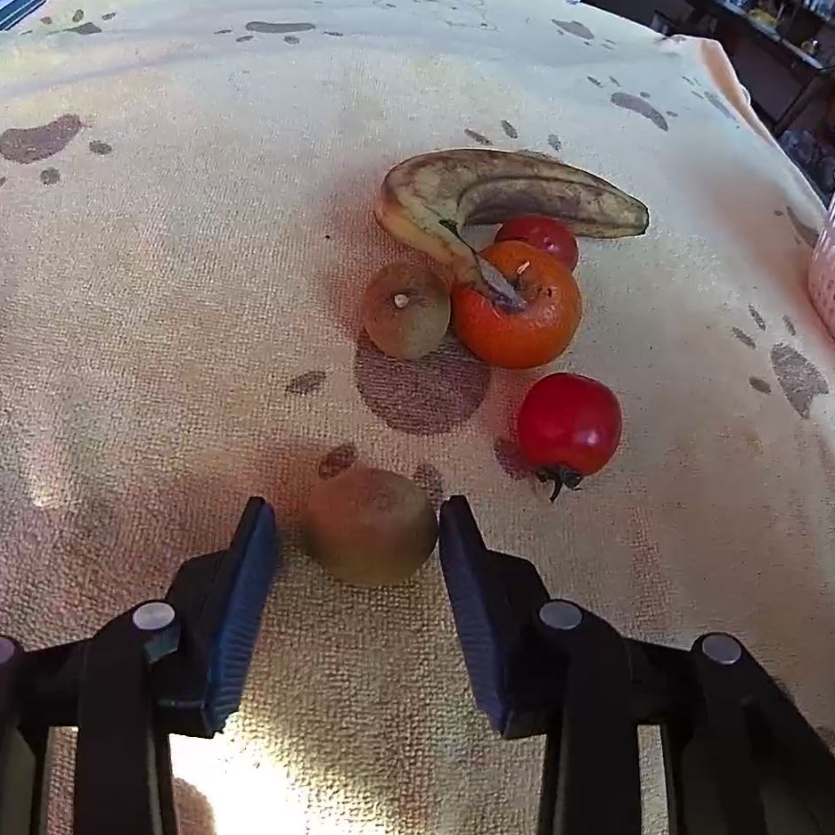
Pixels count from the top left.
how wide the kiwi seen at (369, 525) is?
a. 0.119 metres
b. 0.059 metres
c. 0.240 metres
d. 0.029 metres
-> d
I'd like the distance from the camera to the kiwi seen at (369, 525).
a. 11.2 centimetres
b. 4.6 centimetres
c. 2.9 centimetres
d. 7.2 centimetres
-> a
